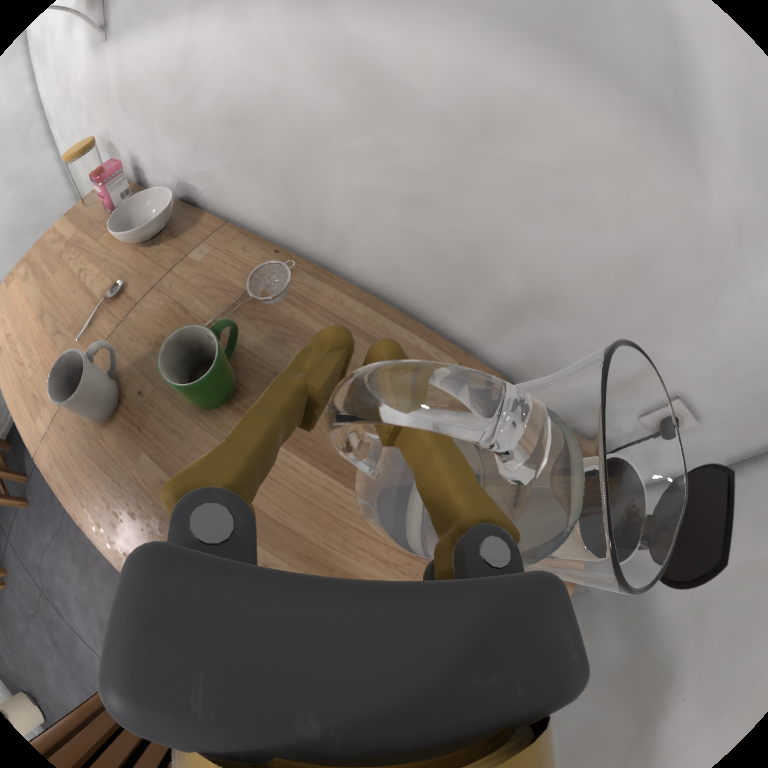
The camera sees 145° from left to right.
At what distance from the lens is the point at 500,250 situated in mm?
312

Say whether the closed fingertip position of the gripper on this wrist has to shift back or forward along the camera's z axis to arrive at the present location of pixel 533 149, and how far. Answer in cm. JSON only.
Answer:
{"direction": "forward", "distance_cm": 6.3}

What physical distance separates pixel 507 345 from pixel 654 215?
28.5cm

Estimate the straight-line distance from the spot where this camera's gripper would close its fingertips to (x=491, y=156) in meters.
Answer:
0.26

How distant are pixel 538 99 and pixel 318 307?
404 millimetres

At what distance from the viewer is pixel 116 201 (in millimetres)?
432

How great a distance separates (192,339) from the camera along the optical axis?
0.32m

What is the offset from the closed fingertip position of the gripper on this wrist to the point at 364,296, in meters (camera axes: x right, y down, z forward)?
(-0.019, -0.132, 0.350)

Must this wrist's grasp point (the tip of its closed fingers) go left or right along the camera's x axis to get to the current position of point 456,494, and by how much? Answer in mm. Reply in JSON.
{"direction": "right", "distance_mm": 33}

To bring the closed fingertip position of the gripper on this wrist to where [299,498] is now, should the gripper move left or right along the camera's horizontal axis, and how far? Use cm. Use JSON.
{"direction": "left", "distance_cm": 9.3}

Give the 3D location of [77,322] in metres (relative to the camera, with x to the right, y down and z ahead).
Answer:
(-0.561, -0.113, 0.346)

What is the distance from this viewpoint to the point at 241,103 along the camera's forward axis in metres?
0.26

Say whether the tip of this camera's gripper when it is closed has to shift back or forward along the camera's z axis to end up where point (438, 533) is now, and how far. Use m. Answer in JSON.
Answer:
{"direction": "back", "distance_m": 0.051}

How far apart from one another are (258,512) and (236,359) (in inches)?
8.35

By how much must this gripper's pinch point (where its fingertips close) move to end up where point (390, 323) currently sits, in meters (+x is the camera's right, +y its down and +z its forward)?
(0.023, -0.084, 0.340)

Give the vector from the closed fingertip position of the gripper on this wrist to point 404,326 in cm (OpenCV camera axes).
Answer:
(4.5, -8.0, 34.4)

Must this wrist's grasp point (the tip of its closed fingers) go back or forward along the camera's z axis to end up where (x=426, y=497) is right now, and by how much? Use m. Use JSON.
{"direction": "back", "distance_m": 0.043}

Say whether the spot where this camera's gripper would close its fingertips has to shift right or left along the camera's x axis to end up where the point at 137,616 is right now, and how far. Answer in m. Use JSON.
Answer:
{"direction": "left", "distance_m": 0.020}

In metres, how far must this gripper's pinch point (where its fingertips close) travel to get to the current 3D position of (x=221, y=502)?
0.09

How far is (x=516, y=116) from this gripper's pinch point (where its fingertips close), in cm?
26.6
